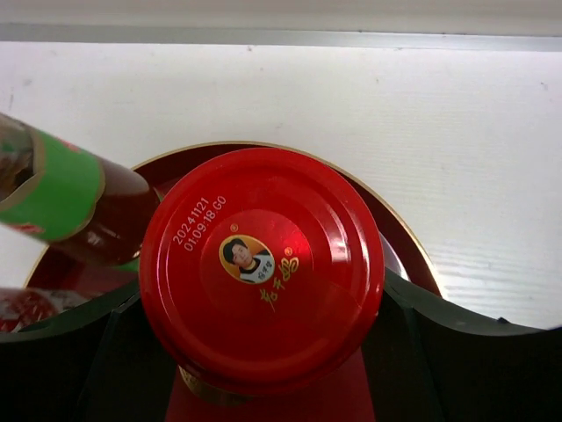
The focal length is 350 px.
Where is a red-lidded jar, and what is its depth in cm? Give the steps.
Pixel: (262, 272)
Endpoints: (204, 163), (319, 377)
Apparent size = sqrt((319 - 204)**2 + (377 - 163)**2) = 243 px
Real size ~ 6.4 cm
Distance = focal length * real size / apparent size = 350 * 6.4 / 243 = 9.2 cm
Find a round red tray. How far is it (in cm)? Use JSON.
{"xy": [332, 391], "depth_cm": 22.8}
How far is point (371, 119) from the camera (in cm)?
28.4
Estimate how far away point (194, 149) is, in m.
0.26
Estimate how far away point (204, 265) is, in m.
0.09
